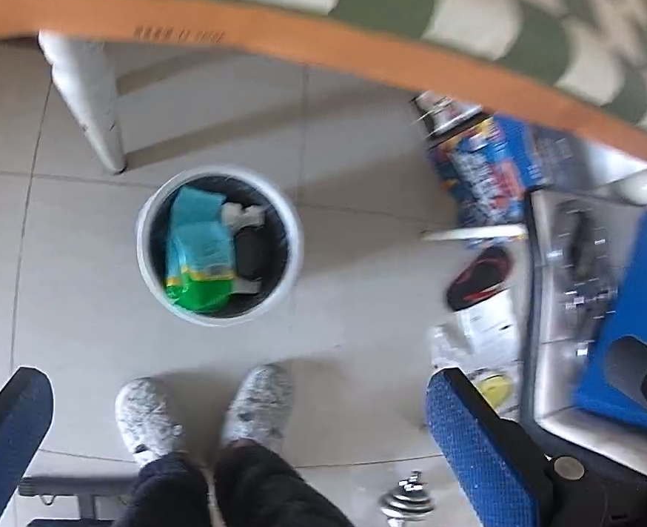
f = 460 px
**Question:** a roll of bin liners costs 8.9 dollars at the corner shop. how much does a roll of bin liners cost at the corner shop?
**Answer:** it costs 8.9 dollars.

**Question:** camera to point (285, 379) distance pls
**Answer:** ~90.8 centimeters

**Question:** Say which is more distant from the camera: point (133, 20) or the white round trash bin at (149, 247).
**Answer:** The white round trash bin at (149, 247)

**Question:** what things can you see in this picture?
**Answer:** there's a round bin with some rubbish in it, a pair of feet in speckled shoes, blue and black padded pieces at the bottom, an orange-edged surface with a green and white pattern up top, and a clutter of packets and an open tray or box on the right.

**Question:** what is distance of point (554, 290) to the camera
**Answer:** ~67.9 centimeters

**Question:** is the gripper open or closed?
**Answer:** can't tell, no clear gripper in view

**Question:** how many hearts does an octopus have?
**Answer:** three hearts

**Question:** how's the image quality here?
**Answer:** it's lit well enough to make things out, but the picture is a bit soft and blurry.

